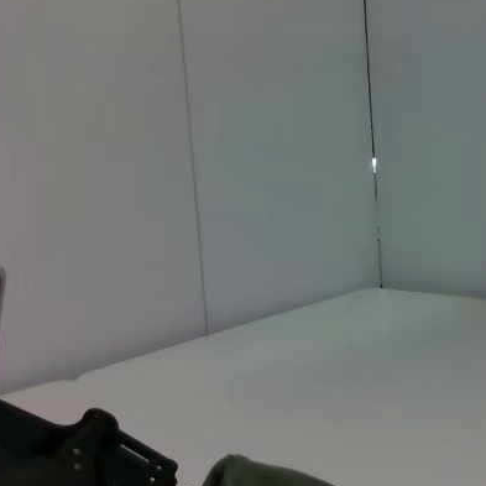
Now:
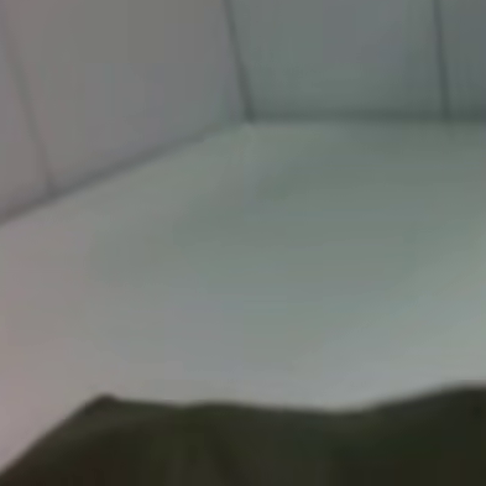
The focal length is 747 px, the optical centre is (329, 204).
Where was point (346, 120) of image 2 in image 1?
[476, 298]
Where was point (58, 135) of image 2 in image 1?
[219, 278]
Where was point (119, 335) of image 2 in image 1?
[272, 455]
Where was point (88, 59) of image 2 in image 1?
[255, 216]
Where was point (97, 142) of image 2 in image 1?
[249, 289]
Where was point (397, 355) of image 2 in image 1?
out of view
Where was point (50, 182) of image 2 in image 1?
[205, 318]
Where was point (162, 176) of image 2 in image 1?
[302, 326]
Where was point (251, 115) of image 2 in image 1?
[382, 283]
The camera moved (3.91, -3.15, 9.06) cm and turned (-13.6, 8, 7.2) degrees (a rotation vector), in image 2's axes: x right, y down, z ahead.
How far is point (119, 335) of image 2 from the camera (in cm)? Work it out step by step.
Match in image 1: (272, 455)
Lens distortion: small
Without the rotation = (272, 455) rotated by (13.6, -8, -7.2) degrees = (191, 283)
Parallax in x = 191 - 119 = 72 px
Pixels from centre = 191 - 329 = -138 px
Depth = (focal length * move right - pixels from centre * move ahead) / parallax = (747 * 3.91 - (-138) * 9.06) / 72 = (2920.77 - (-1250.28)) / 72 = 4171.05 / 72 = 57.9 cm
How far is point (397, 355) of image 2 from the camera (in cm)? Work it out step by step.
Match in image 1: out of view, so can't triangulate
Estimated depth ~ 48.4 cm
